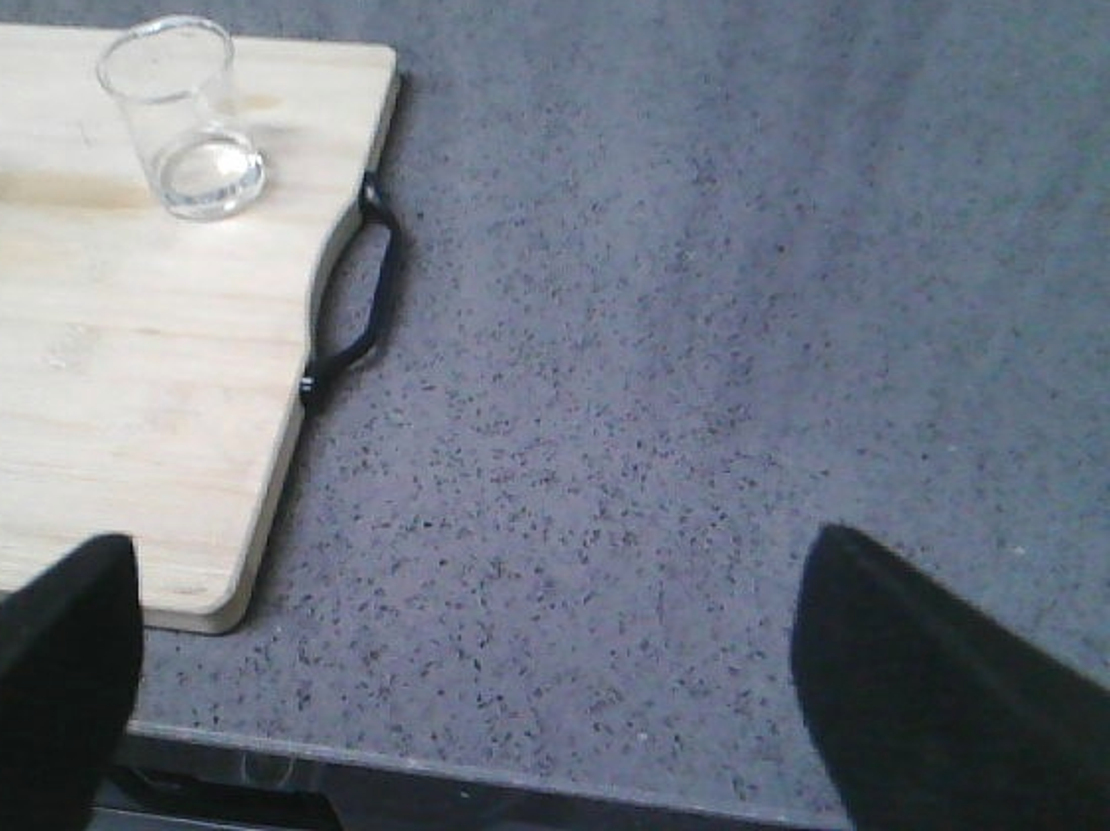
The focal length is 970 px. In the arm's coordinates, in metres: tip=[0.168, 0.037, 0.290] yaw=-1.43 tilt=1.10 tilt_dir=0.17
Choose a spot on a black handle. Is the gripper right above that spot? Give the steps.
Black handle: pixel (321, 374)
Spot straight below the gripper: below the picture
Gap right in the picture ≈ -0.065 m
Gap up in the picture ≈ 0.167 m
Picture right, in the arm's axes = (cos(yaw), sin(yaw)) = (cos(-1.43), sin(-1.43)) = (0.140, -0.990)
Picture up, in the arm's axes = (-sin(yaw), cos(yaw)) = (0.990, 0.140)
Move = gap right × picture right + gap up × picture up = -0.065 × (0.140, -0.990) + 0.167 × (0.990, 0.140) = (0.156, 0.088) m
New position = tip + move = (0.168, 0.037) + (0.156, 0.088) = (0.324, 0.125) m
Distance to move = √(0.156² + 0.088²) = 0.179 m
Lined up (within 0.02 m)? 0.179 ≥ 0.02, so no
